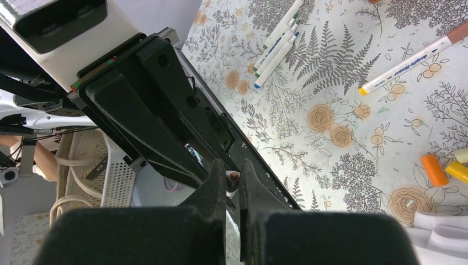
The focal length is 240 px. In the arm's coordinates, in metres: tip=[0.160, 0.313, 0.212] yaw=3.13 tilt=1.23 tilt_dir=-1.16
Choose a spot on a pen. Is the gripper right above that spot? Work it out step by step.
Pen: pixel (286, 48)
Going straight down, the gripper lands at: (366, 167)
Offset right in the image: about -0.101 m
Offset up in the image: about 0.190 m
Image right, in the arm's axes = (cos(yaw), sin(yaw)) = (cos(3.13), sin(3.13)) = (-1.000, 0.012)
Image up, in the arm's axes = (-sin(yaw), cos(yaw)) = (-0.012, -1.000)
Move = offset right * image right + offset up * image up = -0.101 * (-1.000, 0.012) + 0.190 * (-0.012, -1.000) = (0.099, -0.191) m
Target = tip + move = (0.160, 0.313) + (0.099, -0.191) = (0.259, 0.122) m
Length of the move = sqrt(0.099^2 + (-0.191)^2) = 0.215 m
Lined up (within 0.02 m)? 0.215 >= 0.02, so no
